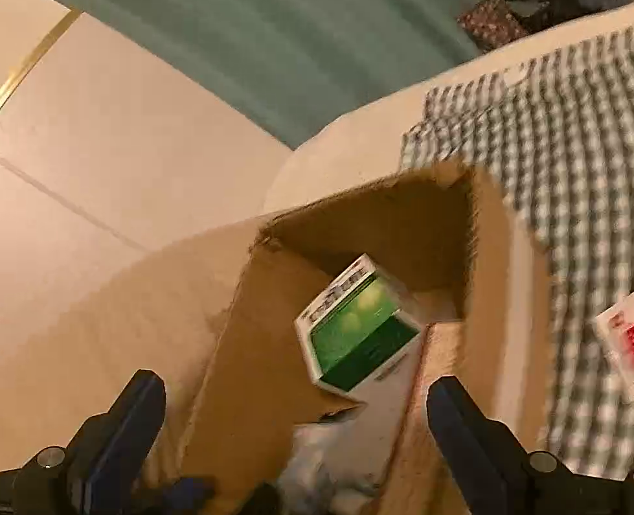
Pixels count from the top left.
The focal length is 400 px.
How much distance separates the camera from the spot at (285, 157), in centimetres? 78.4 centimetres
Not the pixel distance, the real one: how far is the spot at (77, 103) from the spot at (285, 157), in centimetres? 42.0 centimetres
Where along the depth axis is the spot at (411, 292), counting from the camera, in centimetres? 32.1 centimetres
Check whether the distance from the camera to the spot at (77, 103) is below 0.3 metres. Nope
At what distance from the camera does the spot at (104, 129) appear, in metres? 0.596 metres
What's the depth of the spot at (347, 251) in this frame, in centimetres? 30.8 centimetres
